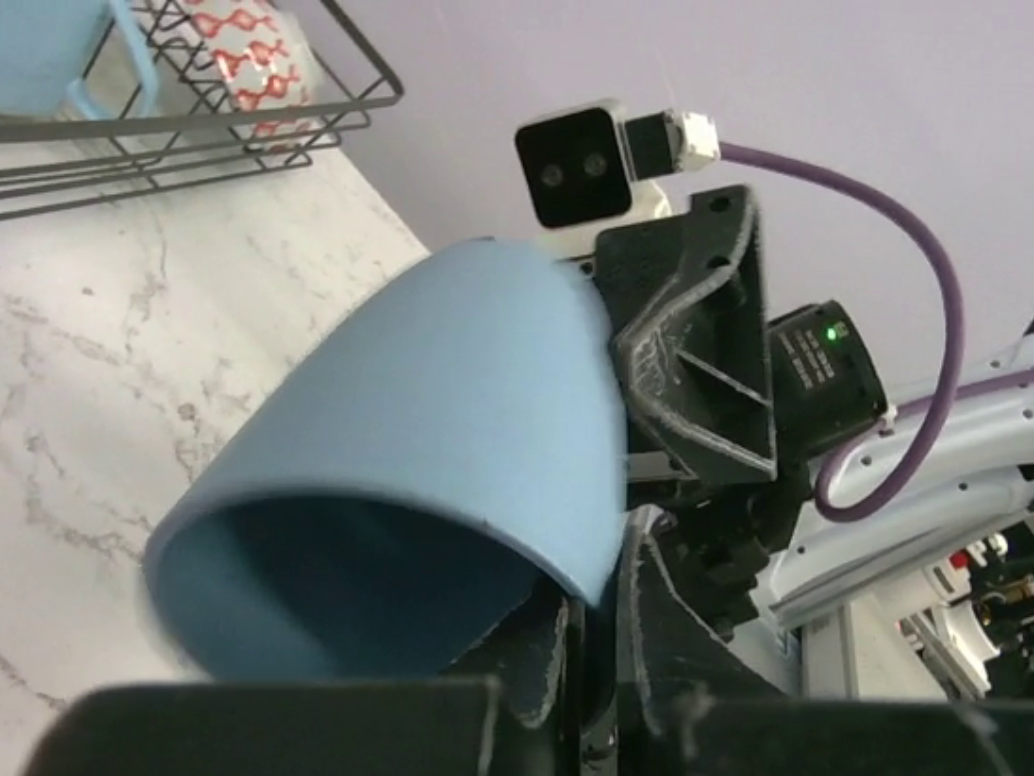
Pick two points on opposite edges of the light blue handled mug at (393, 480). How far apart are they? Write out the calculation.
Physical span: about 8.8 cm
Opposite edges: (146, 582), (617, 389)
Span in pixels = sqrt((617 - 146)^2 + (582 - 389)^2) = 509 px
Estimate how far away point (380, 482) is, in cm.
9.2
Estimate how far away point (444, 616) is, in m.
0.150
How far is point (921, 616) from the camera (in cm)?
102.4
